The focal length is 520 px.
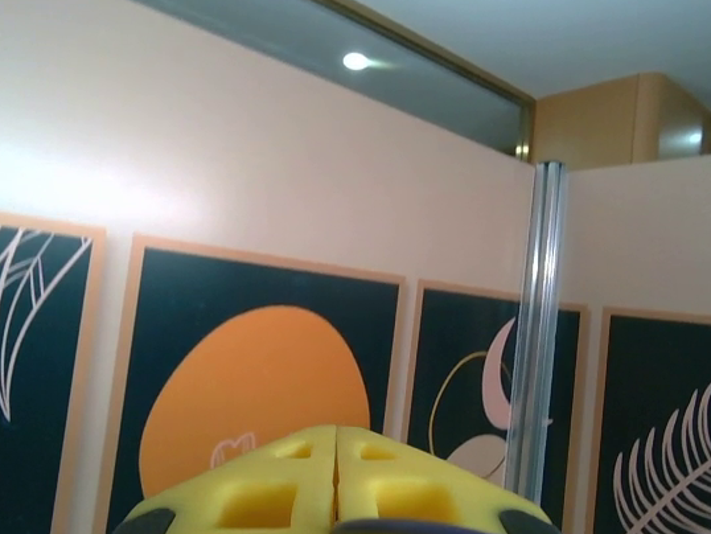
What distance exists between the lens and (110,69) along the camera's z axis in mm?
417

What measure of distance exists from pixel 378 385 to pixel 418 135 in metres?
0.307

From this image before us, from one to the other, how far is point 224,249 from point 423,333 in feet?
0.957

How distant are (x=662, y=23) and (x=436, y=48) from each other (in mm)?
938

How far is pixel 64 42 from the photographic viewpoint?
39.4 centimetres

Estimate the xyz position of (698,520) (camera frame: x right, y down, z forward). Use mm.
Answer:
(397, 294, 626)

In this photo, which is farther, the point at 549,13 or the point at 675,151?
the point at 675,151

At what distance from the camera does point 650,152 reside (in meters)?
2.716

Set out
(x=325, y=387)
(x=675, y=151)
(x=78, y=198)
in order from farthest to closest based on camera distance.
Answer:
(x=675, y=151), (x=325, y=387), (x=78, y=198)

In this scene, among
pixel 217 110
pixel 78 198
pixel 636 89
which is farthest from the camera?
pixel 636 89

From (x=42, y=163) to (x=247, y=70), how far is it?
0.206 metres

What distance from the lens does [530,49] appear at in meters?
2.500

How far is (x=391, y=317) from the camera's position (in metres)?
0.628

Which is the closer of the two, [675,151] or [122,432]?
[122,432]

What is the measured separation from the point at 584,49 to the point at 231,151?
2.495 metres

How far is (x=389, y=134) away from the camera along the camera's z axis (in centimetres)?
61.6

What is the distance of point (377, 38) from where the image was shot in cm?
232.4

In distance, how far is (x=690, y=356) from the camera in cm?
64.9

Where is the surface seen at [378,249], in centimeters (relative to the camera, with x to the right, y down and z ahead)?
(2.6, -2.1, 61.1)

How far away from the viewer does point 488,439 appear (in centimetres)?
75.7

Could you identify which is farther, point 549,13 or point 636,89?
point 636,89

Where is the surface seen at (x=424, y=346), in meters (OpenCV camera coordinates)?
(0.087, 0.101, 0.667)

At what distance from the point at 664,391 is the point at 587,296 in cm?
15.4
